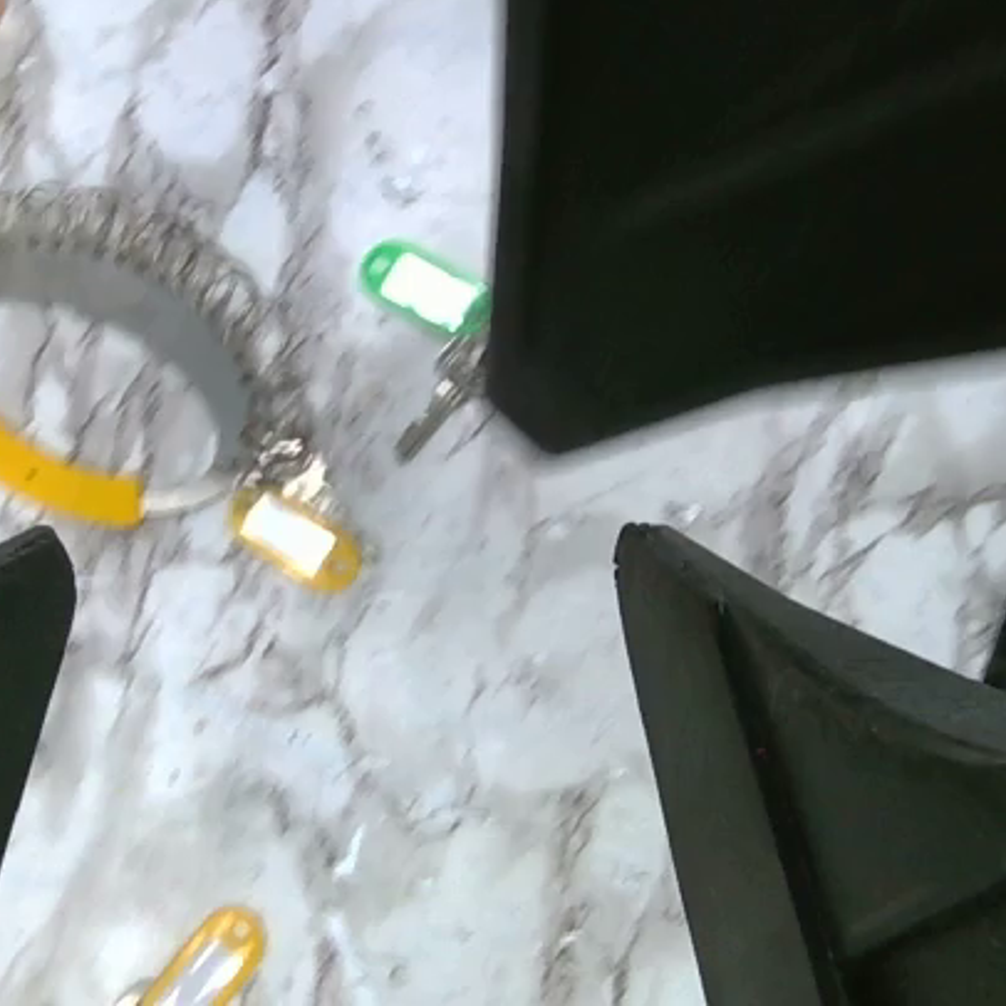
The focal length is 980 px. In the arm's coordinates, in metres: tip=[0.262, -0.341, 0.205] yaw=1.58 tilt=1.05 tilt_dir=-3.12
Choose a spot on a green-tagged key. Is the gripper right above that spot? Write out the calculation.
Green-tagged key: pixel (407, 276)
Going straight down, the gripper lands at: (380, 575)
Offset right in the image ≈ 0.011 m
Offset up in the image ≈ 0.105 m
Image right, in the arm's axes = (cos(yaw), sin(yaw)) = (cos(1.58), sin(1.58)) = (-0.009, 1.000)
Image up, in the arm's axes = (-sin(yaw), cos(yaw)) = (-1.000, -0.009)
Move = offset right · image right + offset up · image up = 0.011 · (-0.009, 1.000) + 0.105 · (-1.000, -0.009) = (-0.105, 0.010) m
Target = tip + move = (0.262, -0.341) + (-0.105, 0.010) = (0.157, -0.331) m
Distance to move = √((-0.105)² + 0.010²) = 0.105 m
Lined up (within 0.02 m)? 0.105 ≥ 0.02, so no
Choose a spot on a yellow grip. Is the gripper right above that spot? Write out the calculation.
Yellow grip: pixel (110, 499)
Going straight down, the gripper lands at: (380, 575)
Offset right in the image ≈ -0.093 m
Offset up in the image ≈ 0.027 m
Image right, in the arm's axes = (cos(yaw), sin(yaw)) = (cos(1.58), sin(1.58)) = (-0.009, 1.000)
Image up, in the arm's axes = (-sin(yaw), cos(yaw)) = (-1.000, -0.009)
Move = offset right · image right + offset up · image up = -0.093 · (-0.009, 1.000) + 0.027 · (-1.000, -0.009) = (-0.026, -0.093) m
Target = tip + move = (0.262, -0.341) + (-0.026, -0.093) = (0.236, -0.434) m
Distance to move = √((-0.026)² + (-0.093)²) = 0.097 m
Lined up (within 0.02 m)? 0.097 ≥ 0.02, so no
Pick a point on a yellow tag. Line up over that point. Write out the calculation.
Yellow tag: pixel (219, 957)
Going straight down, the gripper lands at: (380, 575)
Offset right in the image ≈ -0.053 m
Offset up in the image ≈ -0.123 m
Image right, in the arm's axes = (cos(yaw), sin(yaw)) = (cos(1.58), sin(1.58)) = (-0.009, 1.000)
Image up, in the arm's axes = (-sin(yaw), cos(yaw)) = (-1.000, -0.009)
Move = offset right · image right + offset up · image up = -0.053 · (-0.009, 1.000) + (-0.123) · (-1.000, -0.009) = (0.123, -0.052) m
Target = tip + move = (0.262, -0.341) + (0.123, -0.052) = (0.385, -0.393) m
Distance to move = √(0.123² + (-0.052)²) = 0.134 m
Lined up to begin with (within 0.02 m)? 0.134 ≥ 0.02, so no
